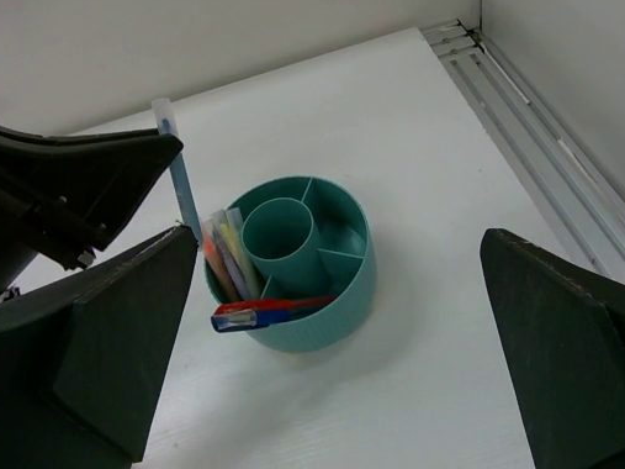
Measured against the claw, the red-and-blue pen located at (268, 309) lies left.
Depth-wise, along the approach, the red-and-blue pen located at (268, 309) lies in front of the fingers by 84 mm.
